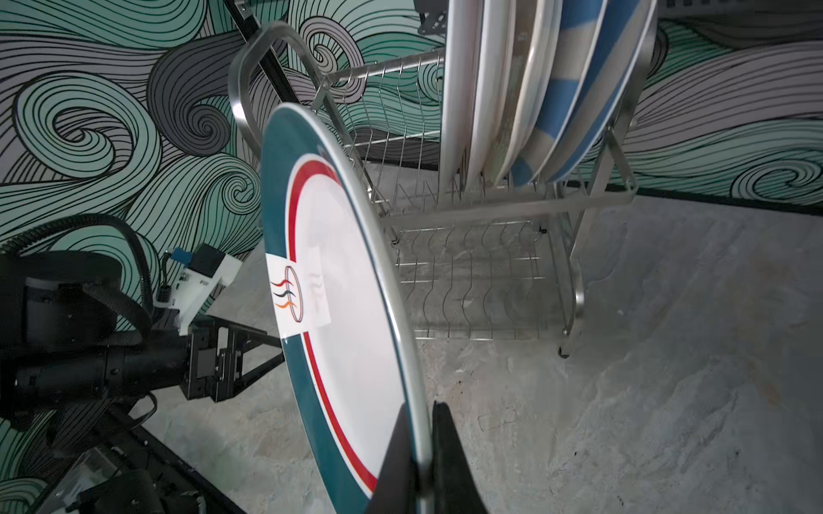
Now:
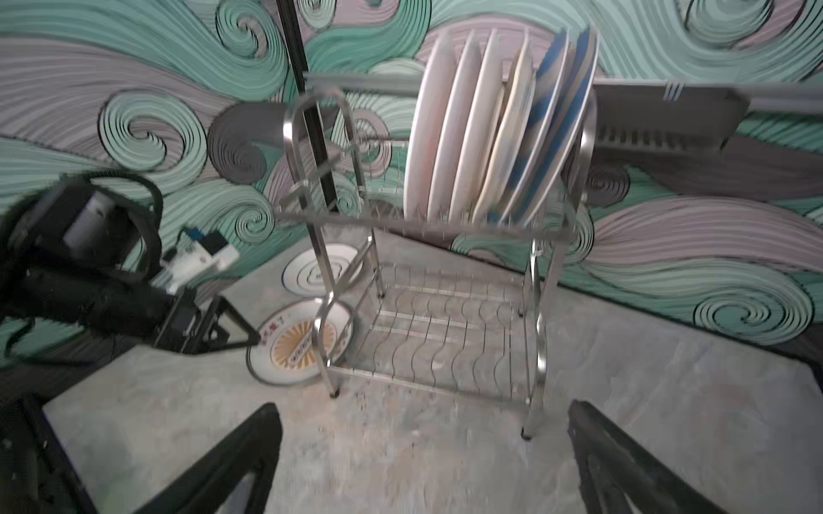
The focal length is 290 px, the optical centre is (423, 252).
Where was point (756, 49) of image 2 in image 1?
out of view
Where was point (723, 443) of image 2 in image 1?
[758, 323]
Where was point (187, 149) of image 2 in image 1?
[134, 134]
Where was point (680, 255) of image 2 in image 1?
[724, 126]
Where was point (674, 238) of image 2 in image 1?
[718, 107]
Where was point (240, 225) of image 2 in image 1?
[227, 199]
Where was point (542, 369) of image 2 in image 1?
[579, 302]
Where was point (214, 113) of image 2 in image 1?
[143, 77]
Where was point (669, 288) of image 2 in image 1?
[706, 164]
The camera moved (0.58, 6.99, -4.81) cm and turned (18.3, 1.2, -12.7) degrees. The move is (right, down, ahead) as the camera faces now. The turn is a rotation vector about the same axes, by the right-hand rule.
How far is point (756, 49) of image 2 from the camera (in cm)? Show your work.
In image 1: out of view, so can't triangulate
Depth by eye ≈ 38.7 cm
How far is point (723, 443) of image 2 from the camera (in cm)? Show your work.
In image 1: (758, 323)
Lens distortion: small, but non-square pixels can throw off triangulation
Depth by eye ≈ 40.3 cm
